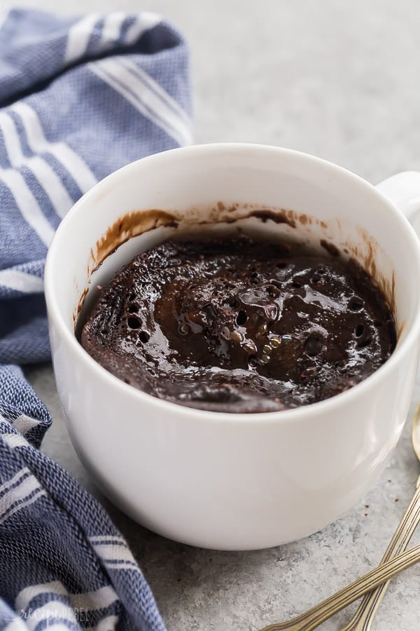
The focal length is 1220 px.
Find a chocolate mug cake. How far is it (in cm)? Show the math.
Position in the image: (240, 325)
Edge pixels: (86, 322), (394, 328)
Size in the image = sqrt((394 - 86)**2 + (328 - 322)**2) = 308 px
Real size ~ 8.2 cm
Depth = focal length * real size / size in the image = 1220 * 8.2 / 308 = 32.5 cm
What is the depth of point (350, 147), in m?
0.45
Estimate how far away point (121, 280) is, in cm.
33.9
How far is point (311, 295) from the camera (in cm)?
33.4
